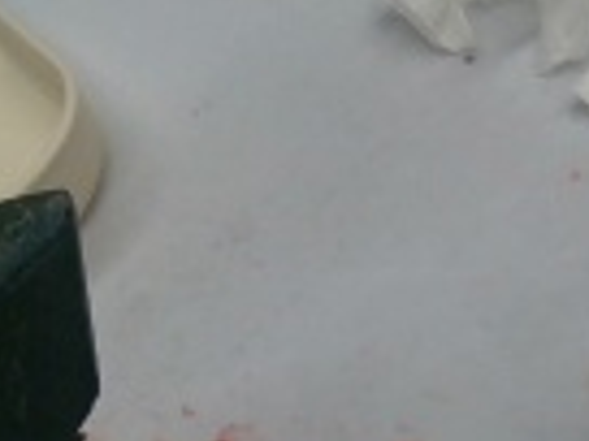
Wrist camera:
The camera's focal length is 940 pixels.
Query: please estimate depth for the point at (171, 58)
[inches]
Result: 9.7 inches
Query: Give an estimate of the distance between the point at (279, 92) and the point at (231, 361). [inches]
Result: 2.9 inches
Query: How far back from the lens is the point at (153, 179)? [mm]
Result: 216 millimetres
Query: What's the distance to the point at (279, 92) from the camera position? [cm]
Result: 22.3 centimetres
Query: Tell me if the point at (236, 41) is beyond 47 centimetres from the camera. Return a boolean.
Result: false
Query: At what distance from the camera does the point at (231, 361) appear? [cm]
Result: 17.5 centimetres
